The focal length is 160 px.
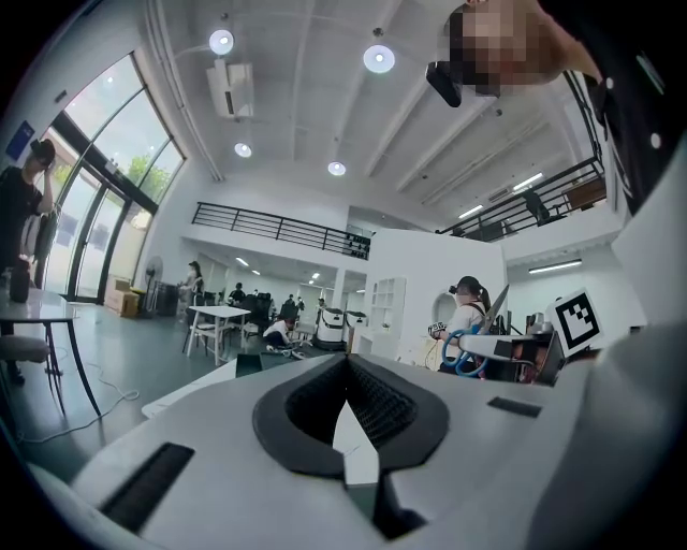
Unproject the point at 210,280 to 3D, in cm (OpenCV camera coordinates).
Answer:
(-581.3, 27.0, 589.4)

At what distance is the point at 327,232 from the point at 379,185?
3.022 metres

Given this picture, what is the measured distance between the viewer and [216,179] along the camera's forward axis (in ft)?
14.411

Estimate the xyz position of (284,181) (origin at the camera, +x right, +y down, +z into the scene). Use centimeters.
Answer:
(-211.8, -332.6, 510.4)

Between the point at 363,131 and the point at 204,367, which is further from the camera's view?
the point at 363,131

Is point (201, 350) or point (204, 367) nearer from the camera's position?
point (204, 367)

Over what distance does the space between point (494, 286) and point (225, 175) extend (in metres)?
7.643

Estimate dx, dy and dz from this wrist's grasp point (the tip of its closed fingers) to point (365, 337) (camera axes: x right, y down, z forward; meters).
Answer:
(0.397, 1.186, 2.937)

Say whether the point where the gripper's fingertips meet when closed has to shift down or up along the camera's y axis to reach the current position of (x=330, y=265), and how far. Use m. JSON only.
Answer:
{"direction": "up", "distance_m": 0.325}

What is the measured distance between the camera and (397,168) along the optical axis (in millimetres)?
5145

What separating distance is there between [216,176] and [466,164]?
8619 mm

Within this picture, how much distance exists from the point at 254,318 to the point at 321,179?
5.115m

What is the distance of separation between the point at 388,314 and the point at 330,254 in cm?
258.8

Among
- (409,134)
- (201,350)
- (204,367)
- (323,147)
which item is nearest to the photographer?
(204,367)

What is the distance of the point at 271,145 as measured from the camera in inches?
173.24

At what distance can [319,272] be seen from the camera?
19.163 feet

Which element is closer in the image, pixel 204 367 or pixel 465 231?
pixel 204 367

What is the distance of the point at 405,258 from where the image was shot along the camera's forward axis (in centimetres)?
334.1

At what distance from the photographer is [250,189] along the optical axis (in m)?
4.746

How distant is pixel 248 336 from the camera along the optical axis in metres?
3.499

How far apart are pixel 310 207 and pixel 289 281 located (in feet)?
14.200

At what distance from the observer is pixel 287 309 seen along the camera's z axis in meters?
4.126

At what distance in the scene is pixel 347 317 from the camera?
166.72 inches

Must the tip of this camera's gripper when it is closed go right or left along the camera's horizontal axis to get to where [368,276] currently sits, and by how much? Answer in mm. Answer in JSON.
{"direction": "right", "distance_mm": 731}

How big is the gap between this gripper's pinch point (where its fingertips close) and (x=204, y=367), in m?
2.639

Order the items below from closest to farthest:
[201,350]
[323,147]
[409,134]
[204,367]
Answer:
[204,367], [201,350], [409,134], [323,147]

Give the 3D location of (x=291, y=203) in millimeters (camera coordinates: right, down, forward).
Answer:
(-1801, -2407, 5084)
